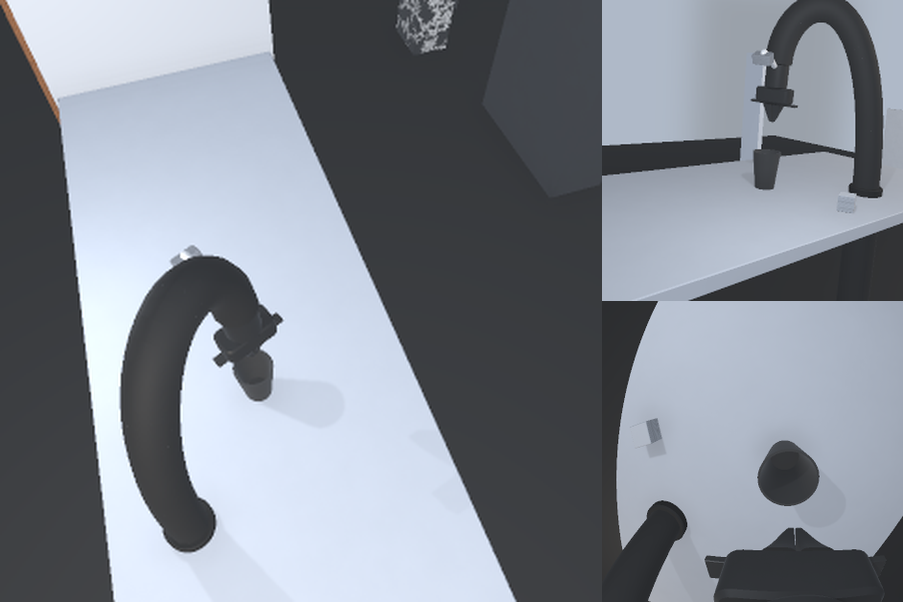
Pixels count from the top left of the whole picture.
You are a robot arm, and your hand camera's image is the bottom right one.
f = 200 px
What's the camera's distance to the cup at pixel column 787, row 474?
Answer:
315 mm
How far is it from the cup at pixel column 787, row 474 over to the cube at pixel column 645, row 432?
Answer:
242 mm
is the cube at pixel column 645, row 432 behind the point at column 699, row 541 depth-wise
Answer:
no
